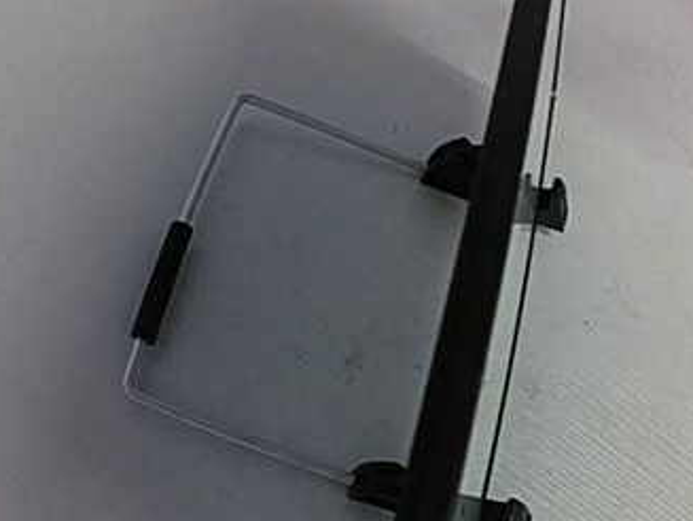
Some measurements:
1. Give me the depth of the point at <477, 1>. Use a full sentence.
Measured from the camera, the point at <477, 1> is 42.5 centimetres away.
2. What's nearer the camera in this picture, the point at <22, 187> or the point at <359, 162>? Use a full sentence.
For the point at <22, 187> versus the point at <359, 162>, closer to the camera is the point at <22, 187>.
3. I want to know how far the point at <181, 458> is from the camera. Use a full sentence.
In camera coordinates, the point at <181, 458> has a depth of 26.8 centimetres.
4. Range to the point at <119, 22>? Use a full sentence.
From where the picture was taken, the point at <119, 22> is about 35.5 centimetres away.
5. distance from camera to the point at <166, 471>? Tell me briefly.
The depth of the point at <166, 471> is 26.4 centimetres.
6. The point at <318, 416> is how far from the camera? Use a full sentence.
The range from the camera to the point at <318, 416> is 28.8 centimetres.
